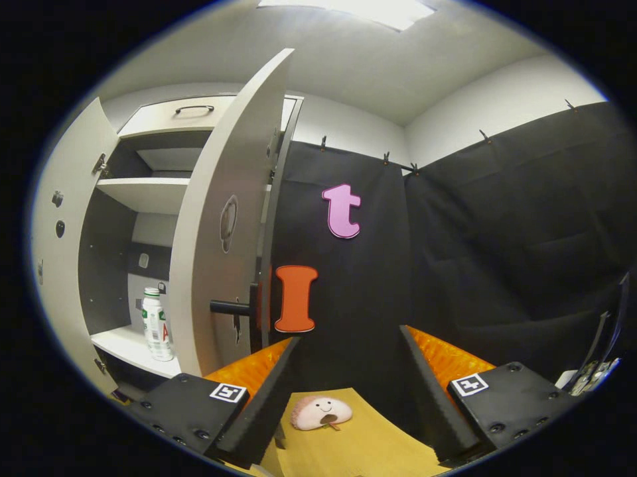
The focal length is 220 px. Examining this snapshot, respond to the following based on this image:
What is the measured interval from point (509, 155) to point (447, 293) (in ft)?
2.290

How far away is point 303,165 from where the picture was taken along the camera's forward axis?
1.011m

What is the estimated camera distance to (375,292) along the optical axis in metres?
0.882

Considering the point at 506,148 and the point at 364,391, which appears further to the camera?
the point at 364,391

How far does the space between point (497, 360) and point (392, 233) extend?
804mm

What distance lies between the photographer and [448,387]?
0.055 metres

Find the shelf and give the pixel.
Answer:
(129, 348)

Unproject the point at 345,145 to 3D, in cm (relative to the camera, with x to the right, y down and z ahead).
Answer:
(20.3, -87.4, 158.7)

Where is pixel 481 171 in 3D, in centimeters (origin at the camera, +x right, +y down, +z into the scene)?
(64.9, -32.2, 63.3)

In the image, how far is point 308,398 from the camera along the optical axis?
1.829ft

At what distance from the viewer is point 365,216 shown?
38.58 inches

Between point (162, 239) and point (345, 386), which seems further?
point (345, 386)

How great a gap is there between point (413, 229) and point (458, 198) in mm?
298

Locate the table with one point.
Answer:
(373, 451)

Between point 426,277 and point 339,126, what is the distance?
5.193 ft

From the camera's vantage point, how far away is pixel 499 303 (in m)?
0.508

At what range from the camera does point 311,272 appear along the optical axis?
2.889ft

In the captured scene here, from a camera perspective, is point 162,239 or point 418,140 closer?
point 162,239

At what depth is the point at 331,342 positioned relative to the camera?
812mm
